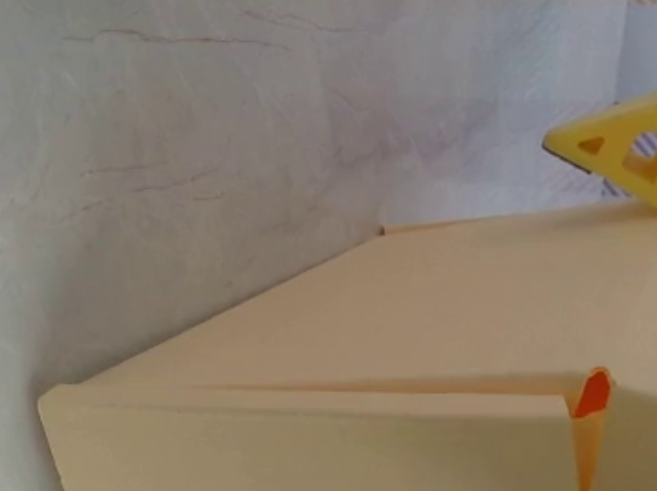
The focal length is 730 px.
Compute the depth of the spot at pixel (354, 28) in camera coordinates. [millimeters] Maybe 227 mm.
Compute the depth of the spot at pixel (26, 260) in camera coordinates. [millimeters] Maybe 135 mm.
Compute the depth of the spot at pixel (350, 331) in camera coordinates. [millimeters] Maybe 147 mm.
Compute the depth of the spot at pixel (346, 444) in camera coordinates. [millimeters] Maybe 110 mm.
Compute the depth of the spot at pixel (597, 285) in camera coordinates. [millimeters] Maybe 138 mm.
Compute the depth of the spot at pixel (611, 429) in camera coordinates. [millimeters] Maybe 93 mm.
